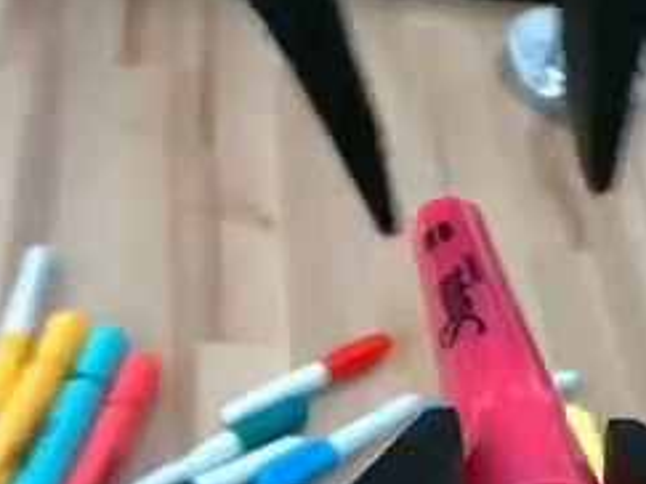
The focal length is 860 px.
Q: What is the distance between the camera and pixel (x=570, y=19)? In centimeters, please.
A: Pixel (x=570, y=19) sits about 14.9 centimeters away.
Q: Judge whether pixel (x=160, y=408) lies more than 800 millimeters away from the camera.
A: no
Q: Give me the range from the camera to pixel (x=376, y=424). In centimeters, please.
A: The depth is 39.5 centimeters.
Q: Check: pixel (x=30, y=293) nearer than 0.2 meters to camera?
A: no
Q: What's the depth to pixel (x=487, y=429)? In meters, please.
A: Approximately 0.105 meters.
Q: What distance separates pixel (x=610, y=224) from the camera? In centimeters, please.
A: That's 50.1 centimeters.
